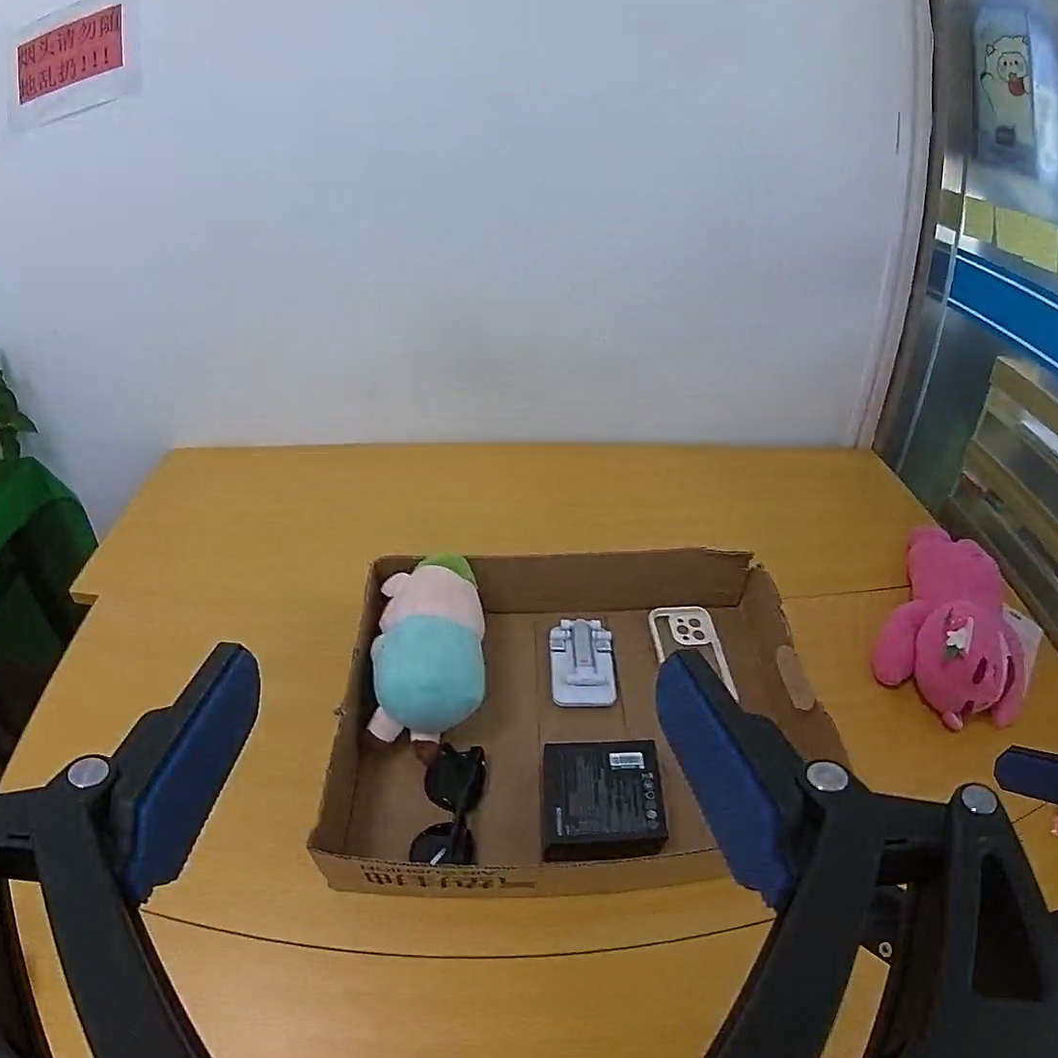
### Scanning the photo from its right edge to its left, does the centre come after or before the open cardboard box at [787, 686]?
after

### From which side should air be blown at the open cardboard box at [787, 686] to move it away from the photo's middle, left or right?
left

